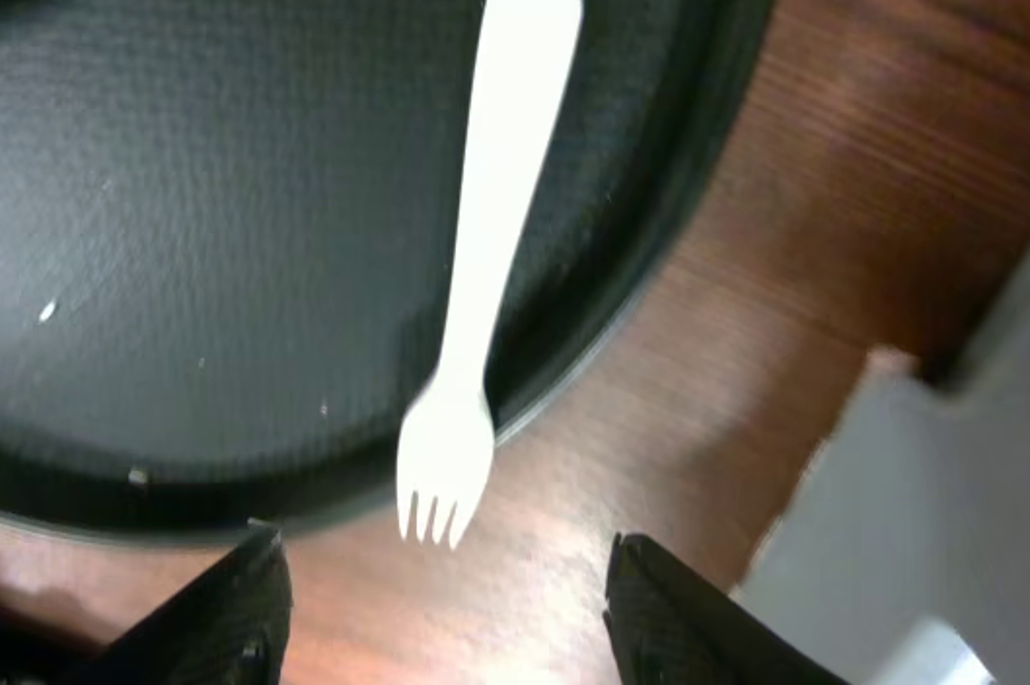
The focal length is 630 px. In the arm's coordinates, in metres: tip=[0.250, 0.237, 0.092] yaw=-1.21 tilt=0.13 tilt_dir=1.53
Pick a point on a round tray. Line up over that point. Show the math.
Round tray: at (147, 160)
Spot straight below the gripper: (490, 335)
Offset right in the picture ≈ -0.100 m
Offset up in the picture ≈ 0.047 m
Picture right, in the arm's axes = (cos(yaw), sin(yaw)) = (cos(-1.21), sin(-1.21)) = (0.353, -0.936)
Picture up, in the arm's axes = (-sin(yaw), cos(yaw)) = (0.936, 0.353)
Move = offset right · picture right + offset up · picture up = -0.100 · (0.353, -0.936) + 0.047 · (0.936, 0.353) = (0.009, 0.110) m
New position = tip + move = (0.250, 0.237) + (0.009, 0.110) = (0.259, 0.347) m
Distance to move = √(0.009² + 0.110²) = 0.110 m
Lined up to begin with (within 0.02 m)? 0.110 ≥ 0.02, so no
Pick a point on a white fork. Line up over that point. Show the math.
White fork: at (530, 20)
Spot straight below the gripper: (490, 335)
Offset right in the picture ≈ 0.007 m
Offset up in the picture ≈ 0.082 m
Picture right, in the arm's axes = (cos(yaw), sin(yaw)) = (cos(-1.21), sin(-1.21)) = (0.353, -0.936)
Picture up, in the arm's axes = (-sin(yaw), cos(yaw)) = (0.936, 0.353)
Move = offset right · picture right + offset up · picture up = 0.007 · (0.353, -0.936) + 0.082 · (0.936, 0.353) = (0.079, 0.022) m
New position = tip + move = (0.250, 0.237) + (0.079, 0.022) = (0.329, 0.259) m
Distance to move = √(0.079² + 0.022²) = 0.082 m
Lined up to begin with (within 0.02 m)? 0.082 ≥ 0.02, so no
